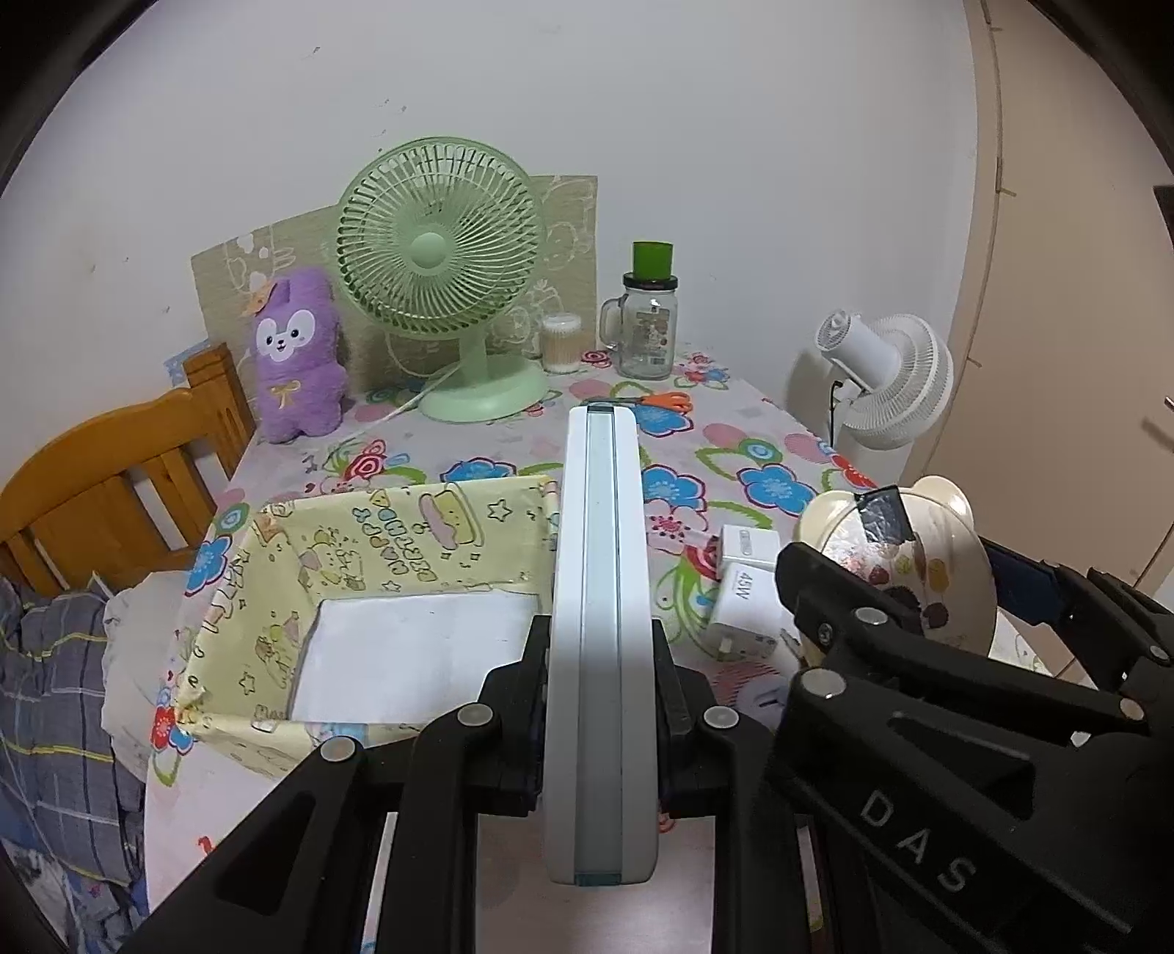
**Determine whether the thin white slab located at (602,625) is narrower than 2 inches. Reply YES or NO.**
YES

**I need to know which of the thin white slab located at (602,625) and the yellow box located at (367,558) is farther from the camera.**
The yellow box

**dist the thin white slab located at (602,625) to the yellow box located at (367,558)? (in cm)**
23.2 centimeters

